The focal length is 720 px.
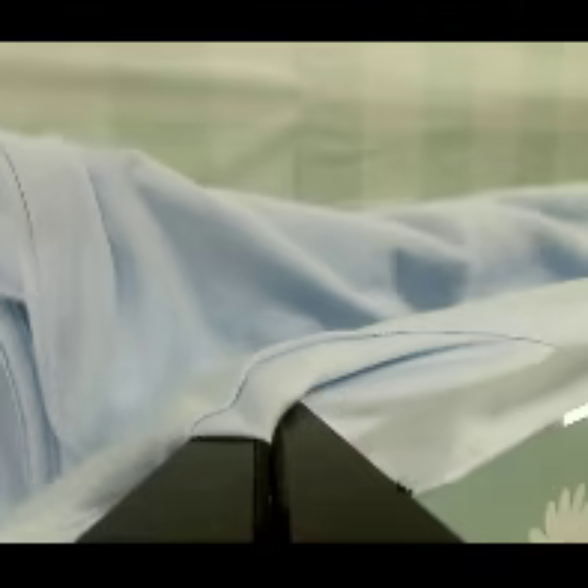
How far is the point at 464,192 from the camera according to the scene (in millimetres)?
368

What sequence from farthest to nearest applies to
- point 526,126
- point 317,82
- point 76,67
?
point 526,126
point 317,82
point 76,67

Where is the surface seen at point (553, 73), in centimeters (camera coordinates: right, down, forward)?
(14.4, -12.3, 40.3)

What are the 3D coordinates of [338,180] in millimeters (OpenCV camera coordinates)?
(19, -49, 314)

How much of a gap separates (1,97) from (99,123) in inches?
1.29

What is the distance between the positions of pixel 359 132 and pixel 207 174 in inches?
3.20

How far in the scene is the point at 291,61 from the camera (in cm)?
28.9

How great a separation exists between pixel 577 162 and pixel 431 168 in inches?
5.16

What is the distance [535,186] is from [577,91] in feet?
0.21

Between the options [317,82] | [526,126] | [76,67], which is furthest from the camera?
[526,126]

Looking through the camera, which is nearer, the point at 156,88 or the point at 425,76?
the point at 156,88

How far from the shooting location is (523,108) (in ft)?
1.28

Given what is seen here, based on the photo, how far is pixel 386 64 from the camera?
0.32 metres

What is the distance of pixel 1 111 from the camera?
222 millimetres

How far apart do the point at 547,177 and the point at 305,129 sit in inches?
7.10

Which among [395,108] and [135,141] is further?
[395,108]

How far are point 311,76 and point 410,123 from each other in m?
0.06

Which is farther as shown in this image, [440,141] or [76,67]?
[440,141]

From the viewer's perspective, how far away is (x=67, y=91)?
0.767 ft

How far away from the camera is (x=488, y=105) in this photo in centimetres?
37.1

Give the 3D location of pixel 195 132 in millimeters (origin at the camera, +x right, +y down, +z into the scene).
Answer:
(-37, -60, 266)

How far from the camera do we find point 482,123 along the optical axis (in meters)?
0.37

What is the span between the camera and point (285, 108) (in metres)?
0.29
